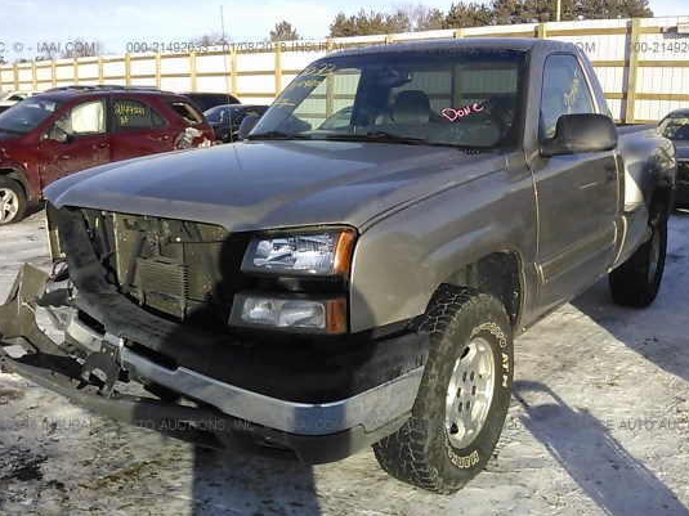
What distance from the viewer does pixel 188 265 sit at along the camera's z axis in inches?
109

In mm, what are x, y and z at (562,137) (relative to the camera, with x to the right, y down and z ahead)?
(1086, -604, 3441)

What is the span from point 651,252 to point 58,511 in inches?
178

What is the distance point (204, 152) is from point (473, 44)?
1.61 m

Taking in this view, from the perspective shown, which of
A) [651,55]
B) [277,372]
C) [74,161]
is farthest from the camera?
[651,55]

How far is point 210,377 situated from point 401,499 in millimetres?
1064

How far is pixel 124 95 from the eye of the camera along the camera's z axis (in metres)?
9.82

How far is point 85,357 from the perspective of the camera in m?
3.02

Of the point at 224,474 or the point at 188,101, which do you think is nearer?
the point at 224,474

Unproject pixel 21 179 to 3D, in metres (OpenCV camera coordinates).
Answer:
(-4.14, -1.01, 9.07)

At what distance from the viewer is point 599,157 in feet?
13.7

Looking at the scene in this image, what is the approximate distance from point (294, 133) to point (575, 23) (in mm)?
17151

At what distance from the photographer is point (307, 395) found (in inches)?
88.2

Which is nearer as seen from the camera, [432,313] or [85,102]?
[432,313]

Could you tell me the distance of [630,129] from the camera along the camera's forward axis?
534cm

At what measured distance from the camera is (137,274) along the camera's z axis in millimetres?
2991

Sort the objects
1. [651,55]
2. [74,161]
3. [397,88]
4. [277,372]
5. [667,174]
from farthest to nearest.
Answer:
[651,55]
[74,161]
[667,174]
[397,88]
[277,372]

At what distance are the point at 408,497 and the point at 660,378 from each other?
207cm

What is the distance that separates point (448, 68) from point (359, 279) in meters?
1.83

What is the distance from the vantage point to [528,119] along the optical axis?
352 cm

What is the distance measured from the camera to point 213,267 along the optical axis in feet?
8.79

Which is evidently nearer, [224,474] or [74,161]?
[224,474]

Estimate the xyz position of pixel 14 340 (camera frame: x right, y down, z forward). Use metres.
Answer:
(-1.56, 0.39, 3.33)
